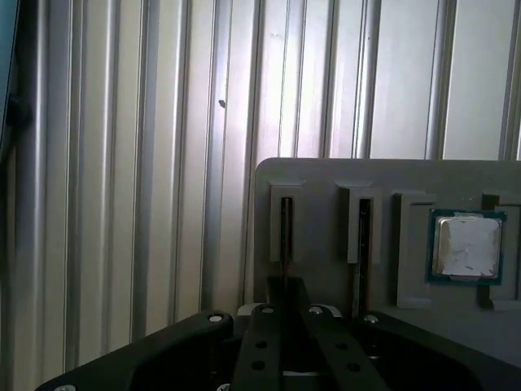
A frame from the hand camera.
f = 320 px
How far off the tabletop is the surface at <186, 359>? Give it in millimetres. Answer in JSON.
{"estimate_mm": 84}
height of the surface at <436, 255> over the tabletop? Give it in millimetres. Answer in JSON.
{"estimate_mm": 17}
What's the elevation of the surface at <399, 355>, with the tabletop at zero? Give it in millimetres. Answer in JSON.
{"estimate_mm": 79}
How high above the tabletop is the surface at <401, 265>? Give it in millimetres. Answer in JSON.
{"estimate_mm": 16}
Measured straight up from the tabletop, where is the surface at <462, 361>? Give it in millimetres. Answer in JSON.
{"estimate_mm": 94}
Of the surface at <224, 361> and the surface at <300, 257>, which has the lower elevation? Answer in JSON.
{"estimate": "surface at <300, 257>"}
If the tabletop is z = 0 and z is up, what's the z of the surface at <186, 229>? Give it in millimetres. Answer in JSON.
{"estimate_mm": 0}
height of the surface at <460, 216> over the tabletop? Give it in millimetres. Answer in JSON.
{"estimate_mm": 18}
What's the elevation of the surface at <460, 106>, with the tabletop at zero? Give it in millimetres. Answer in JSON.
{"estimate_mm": 0}
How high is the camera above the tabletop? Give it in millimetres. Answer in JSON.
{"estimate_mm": 179}
